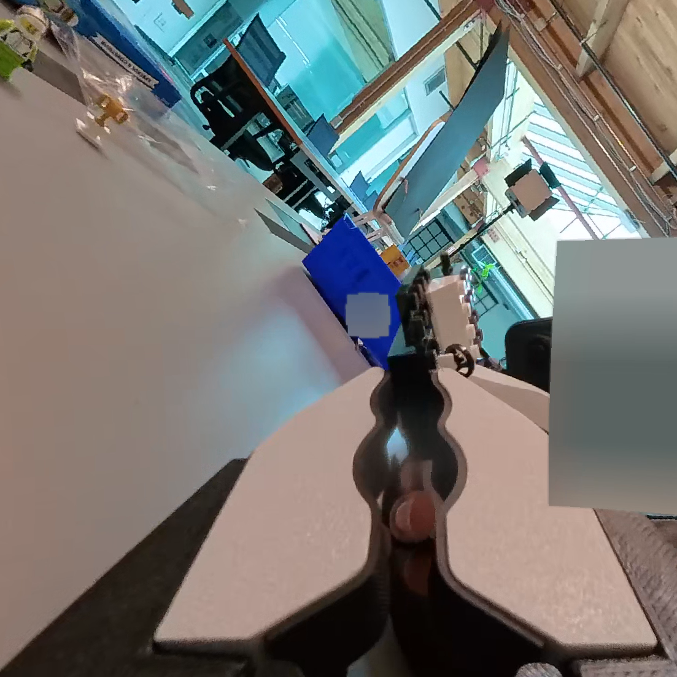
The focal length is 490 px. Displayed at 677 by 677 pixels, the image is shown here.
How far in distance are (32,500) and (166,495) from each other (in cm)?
5.0

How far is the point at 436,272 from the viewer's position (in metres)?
1.669

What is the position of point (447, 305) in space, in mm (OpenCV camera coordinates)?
(34, -9, 145)

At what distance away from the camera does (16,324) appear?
20.3 cm

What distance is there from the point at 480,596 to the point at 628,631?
0.064 feet

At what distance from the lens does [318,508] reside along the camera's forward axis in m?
0.081

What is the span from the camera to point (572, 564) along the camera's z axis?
0.212 ft

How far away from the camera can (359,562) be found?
0.227 feet

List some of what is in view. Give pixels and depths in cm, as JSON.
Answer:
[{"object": "green minifigure", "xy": [11, 40], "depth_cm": 34.9}, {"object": "small black-and-white lego assembly", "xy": [439, 318], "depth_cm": 14.5}]

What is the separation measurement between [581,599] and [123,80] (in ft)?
1.888

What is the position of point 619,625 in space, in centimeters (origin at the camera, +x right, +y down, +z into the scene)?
(3.7, 3.8, 5.5)

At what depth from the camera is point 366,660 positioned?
21.2 centimetres

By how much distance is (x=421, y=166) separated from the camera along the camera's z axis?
112.2cm

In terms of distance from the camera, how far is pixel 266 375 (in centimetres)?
35.9
